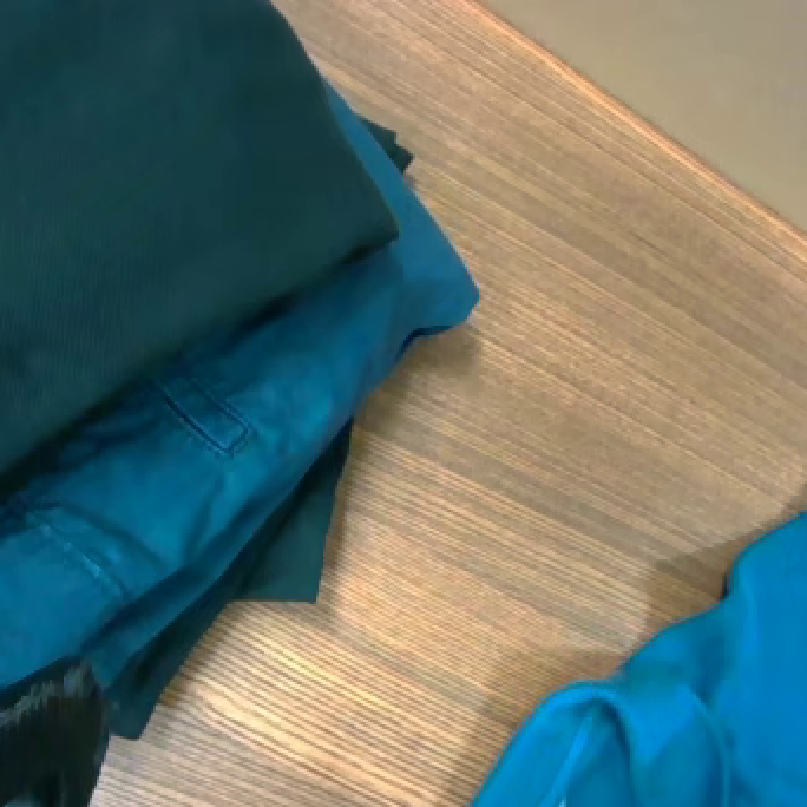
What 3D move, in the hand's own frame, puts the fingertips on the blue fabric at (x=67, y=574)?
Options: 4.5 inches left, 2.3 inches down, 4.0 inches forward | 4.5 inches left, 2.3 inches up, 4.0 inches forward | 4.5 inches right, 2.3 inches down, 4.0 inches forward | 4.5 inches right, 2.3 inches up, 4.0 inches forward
4.5 inches left, 2.3 inches down, 4.0 inches forward
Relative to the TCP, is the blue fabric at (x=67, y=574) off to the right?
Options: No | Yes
No
